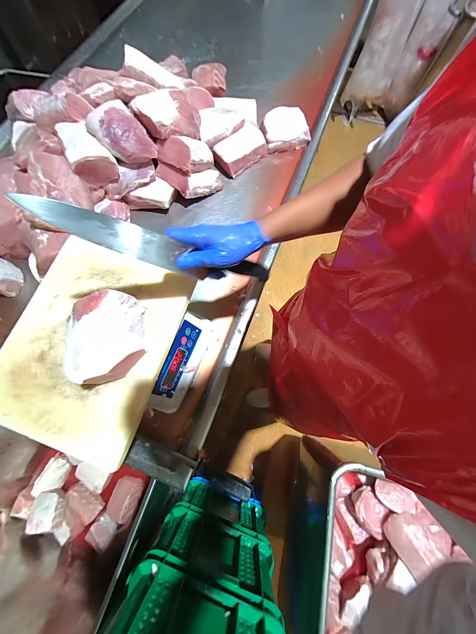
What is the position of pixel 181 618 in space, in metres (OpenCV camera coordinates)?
(-0.109, 0.586, 0.444)

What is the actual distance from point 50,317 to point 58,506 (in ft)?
3.42

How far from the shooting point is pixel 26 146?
621 mm

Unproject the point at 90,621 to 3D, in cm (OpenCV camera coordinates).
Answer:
(-50.5, 104.7, 78.6)

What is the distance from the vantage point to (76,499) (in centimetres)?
100.5

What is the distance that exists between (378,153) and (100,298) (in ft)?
1.53

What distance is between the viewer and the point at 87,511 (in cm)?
101.6

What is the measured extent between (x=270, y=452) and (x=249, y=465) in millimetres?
133

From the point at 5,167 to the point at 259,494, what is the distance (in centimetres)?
171.8

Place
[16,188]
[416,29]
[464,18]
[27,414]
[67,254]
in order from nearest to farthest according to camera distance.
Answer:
[27,414]
[67,254]
[16,188]
[464,18]
[416,29]

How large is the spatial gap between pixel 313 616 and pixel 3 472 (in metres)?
1.30

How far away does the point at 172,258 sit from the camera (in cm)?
35.2

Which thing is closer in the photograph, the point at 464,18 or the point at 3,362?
the point at 3,362

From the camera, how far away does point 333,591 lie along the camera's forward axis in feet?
2.06

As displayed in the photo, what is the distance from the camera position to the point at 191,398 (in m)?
0.56

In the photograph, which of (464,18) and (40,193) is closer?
(40,193)

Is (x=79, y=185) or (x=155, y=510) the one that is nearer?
(x=79, y=185)

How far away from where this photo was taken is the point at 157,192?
0.75 meters

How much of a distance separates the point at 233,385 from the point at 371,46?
8.384ft

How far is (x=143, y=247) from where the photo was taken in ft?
1.07

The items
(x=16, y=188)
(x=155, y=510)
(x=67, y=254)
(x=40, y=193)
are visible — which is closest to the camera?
(x=67, y=254)

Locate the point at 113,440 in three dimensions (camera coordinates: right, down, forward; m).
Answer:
(-0.201, 0.200, 0.371)

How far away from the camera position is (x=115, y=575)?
546 mm
